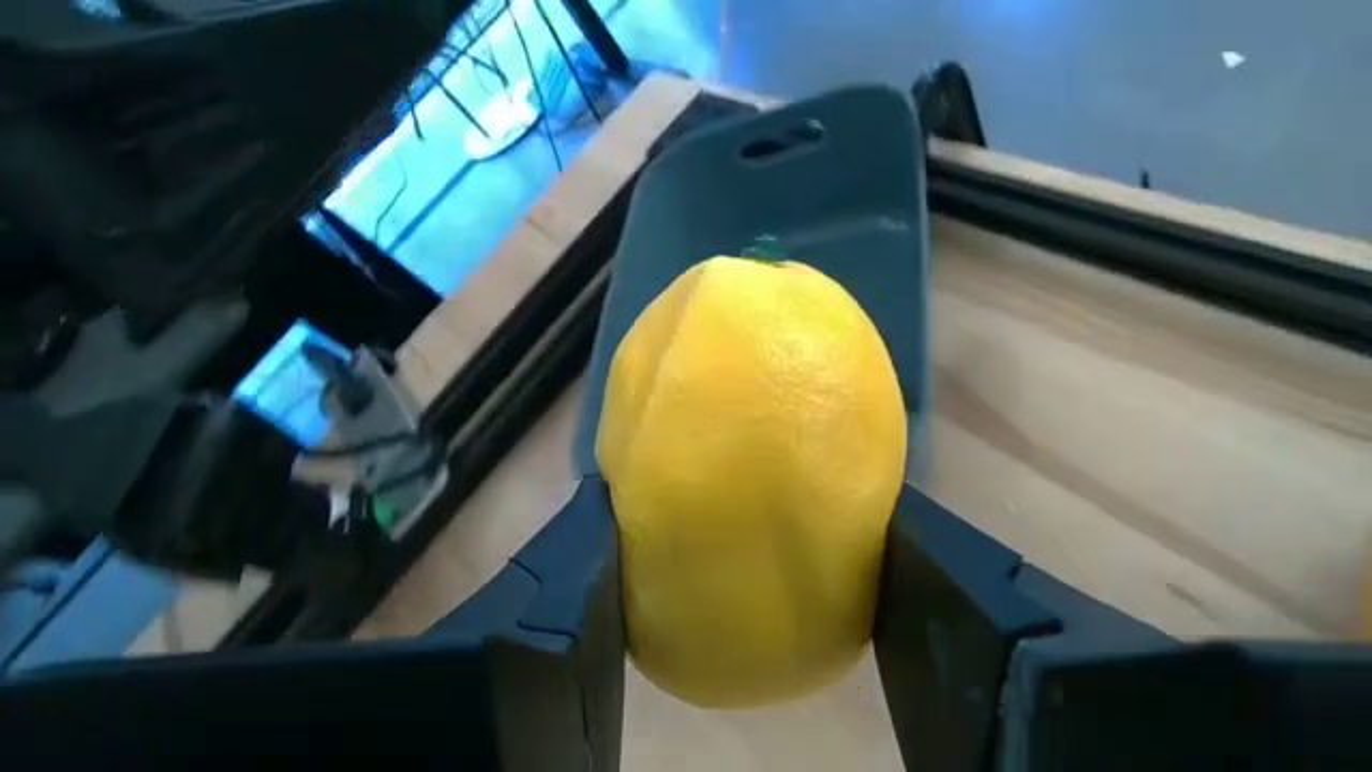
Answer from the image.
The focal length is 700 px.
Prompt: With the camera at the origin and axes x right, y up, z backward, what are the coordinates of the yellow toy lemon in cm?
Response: (0.7, -0.6, -8.6)

